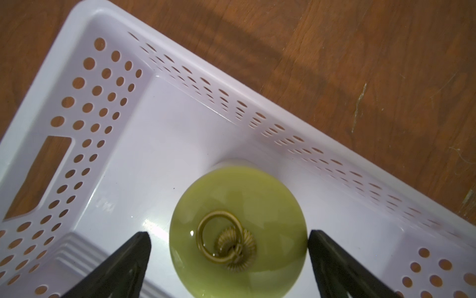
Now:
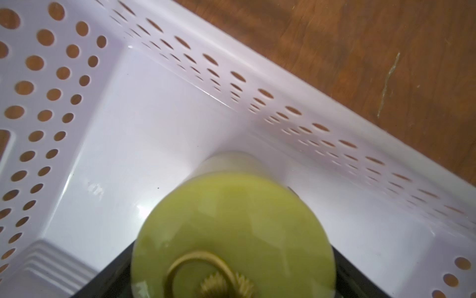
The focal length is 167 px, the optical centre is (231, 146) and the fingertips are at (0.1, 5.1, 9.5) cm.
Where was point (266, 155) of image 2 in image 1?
[263, 162]
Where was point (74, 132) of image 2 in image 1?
[109, 141]
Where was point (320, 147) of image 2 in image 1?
[303, 154]
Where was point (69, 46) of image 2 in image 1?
[118, 78]
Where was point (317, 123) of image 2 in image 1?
[296, 136]
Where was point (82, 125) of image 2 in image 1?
[116, 135]
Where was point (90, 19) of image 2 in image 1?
[134, 59]
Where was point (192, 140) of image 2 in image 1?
[203, 149]
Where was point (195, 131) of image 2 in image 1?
[206, 142]
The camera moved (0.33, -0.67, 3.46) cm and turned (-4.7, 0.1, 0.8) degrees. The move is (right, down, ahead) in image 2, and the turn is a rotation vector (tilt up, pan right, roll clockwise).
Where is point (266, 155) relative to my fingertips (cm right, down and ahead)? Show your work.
In image 1: (263, 162)
Lens distortion: small
Corrected for the turn = (263, 162) rotated by (4.7, -0.1, -0.8) degrees = (263, 148)
Parallax in y = 148 - 155 = -7 px, too small to triangulate
Depth ≈ 14.4 cm
Right of the camera = (x - centre x) × depth / focal length = (266 - 231) × 14.4 / 167 = 3.0 cm
Down from the camera = (y - centre y) × depth / focal length = (155 - 146) × 14.4 / 167 = 0.8 cm
Offset = (right, down, depth) - fingertips = (3.0, 0.8, 14.4) - (0.1, 5.1, 9.5) = (2.9, -4.3, 4.9) cm
Between the fingers? no
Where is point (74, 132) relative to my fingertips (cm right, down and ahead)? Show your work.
In image 1: (109, 141)
Lens distortion: small
Corrected for the turn = (109, 141) rotated by (4.7, -0.1, -0.8) degrees = (108, 129)
Parallax in x = 108 - 74 = 34 px
Pixels from centre = 108 - 231 = -123 px
Depth = (focal length × move right - pixels from centre × move ahead) / parallax = (167 × 0.33 - (-123) × 3.46) / 34 = (55.11 - (-425.58)) / 34 = 480.69 / 34 = 14.1 cm
Right of the camera = (x - centre x) × depth / focal length = (74 - 231) × 14.1 / 167 = -13.3 cm
Down from the camera = (y - centre y) × depth / focal length = (132 - 146) × 14.1 / 167 = -1.2 cm
Offset = (right, down, depth) - fingertips = (-13.3, -1.2, 14.1) - (0.1, 5.1, 9.5) = (-13.4, -6.3, 4.6) cm
Between the fingers? no
